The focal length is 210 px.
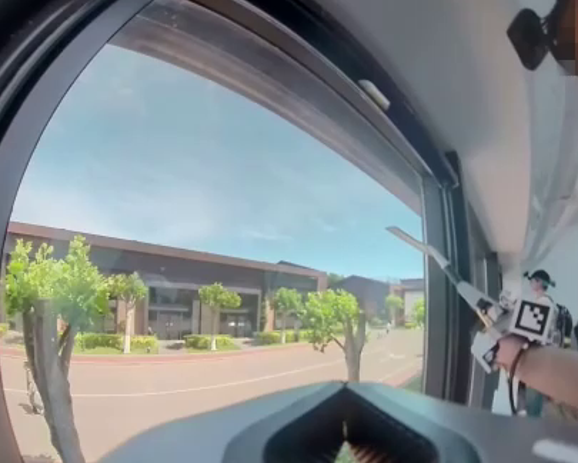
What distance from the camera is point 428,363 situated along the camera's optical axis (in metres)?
0.429

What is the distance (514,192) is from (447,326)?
2.228ft

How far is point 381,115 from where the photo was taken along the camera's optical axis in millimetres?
354

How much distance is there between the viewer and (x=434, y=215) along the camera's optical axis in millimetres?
553

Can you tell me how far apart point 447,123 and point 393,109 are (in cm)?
27.6

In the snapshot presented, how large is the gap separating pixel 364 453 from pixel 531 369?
0.358m

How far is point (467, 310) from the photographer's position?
42.2 centimetres

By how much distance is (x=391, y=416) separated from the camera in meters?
0.052

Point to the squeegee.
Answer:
[437,255]

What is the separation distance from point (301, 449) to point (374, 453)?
3.4 cm

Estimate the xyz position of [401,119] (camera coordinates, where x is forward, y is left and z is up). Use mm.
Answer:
(358, -197, 219)

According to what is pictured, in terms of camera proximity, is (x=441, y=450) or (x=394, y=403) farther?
(x=394, y=403)

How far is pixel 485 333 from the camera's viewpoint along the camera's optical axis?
24.3 cm

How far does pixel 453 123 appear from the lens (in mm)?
463

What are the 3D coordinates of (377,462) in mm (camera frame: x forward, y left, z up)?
(52, -32, -96)

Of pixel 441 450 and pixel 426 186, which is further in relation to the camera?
pixel 426 186

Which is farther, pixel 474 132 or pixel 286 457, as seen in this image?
pixel 474 132

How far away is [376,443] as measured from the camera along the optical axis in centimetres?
5.5
